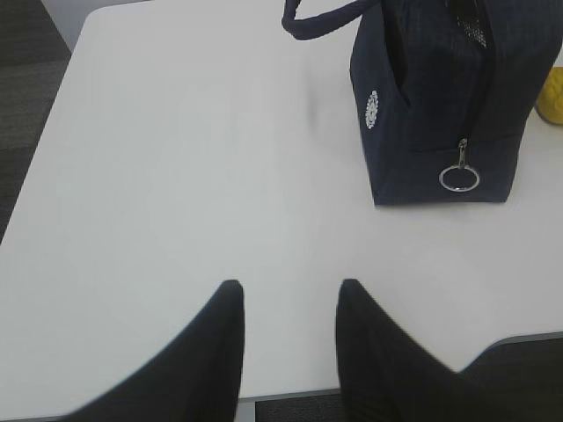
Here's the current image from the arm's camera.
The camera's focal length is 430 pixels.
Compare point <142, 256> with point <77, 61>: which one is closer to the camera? That would be point <142, 256>.
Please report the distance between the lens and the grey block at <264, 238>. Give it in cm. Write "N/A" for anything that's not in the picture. N/A
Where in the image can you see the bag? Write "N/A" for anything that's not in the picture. <439, 97>
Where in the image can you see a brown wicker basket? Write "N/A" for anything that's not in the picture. N/A
